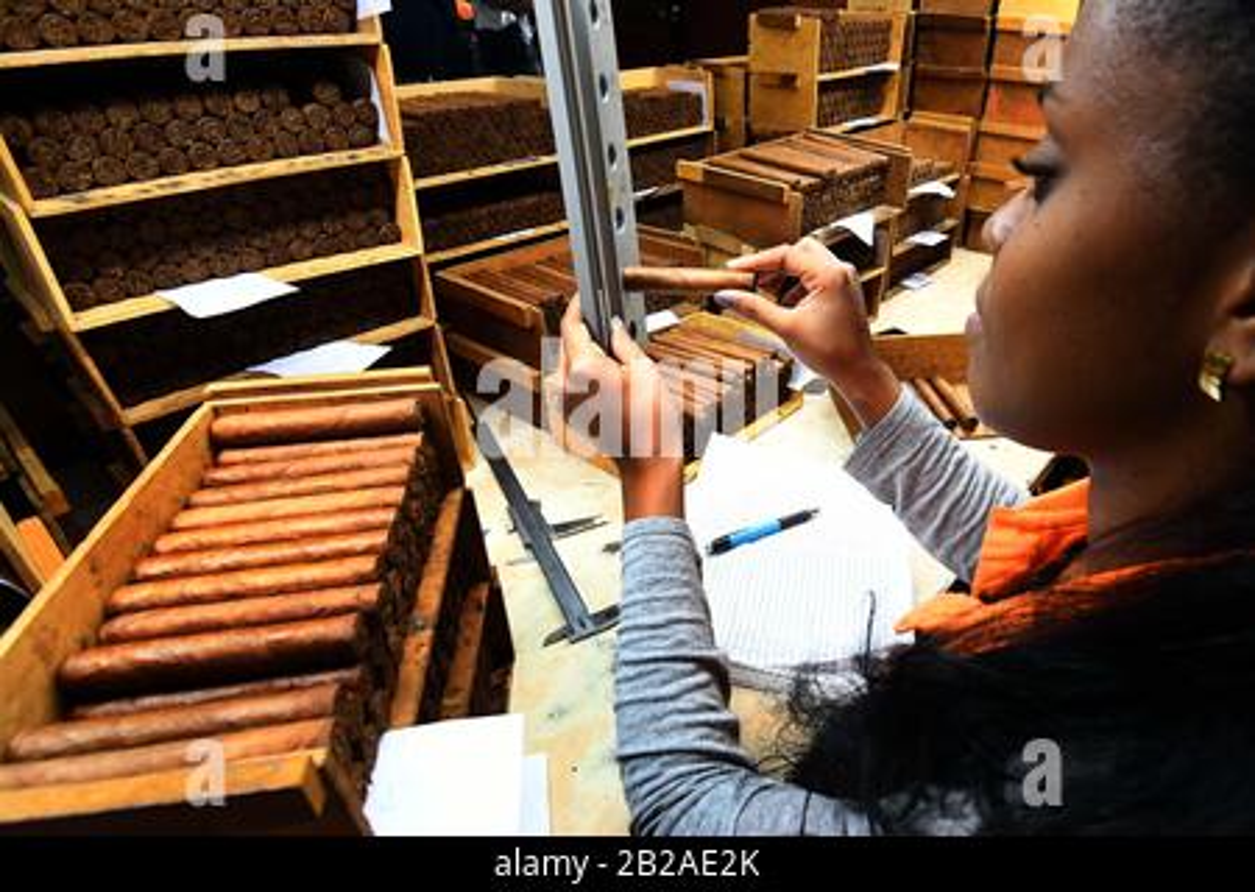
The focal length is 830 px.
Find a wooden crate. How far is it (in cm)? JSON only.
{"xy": [918, 366], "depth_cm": 94.8}
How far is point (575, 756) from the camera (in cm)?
55.8
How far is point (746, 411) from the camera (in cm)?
92.4
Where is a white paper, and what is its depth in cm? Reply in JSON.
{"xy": [799, 564], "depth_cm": 66.6}
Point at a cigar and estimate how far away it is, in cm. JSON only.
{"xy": [216, 659], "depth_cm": 42.9}
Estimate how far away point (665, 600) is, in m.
0.40
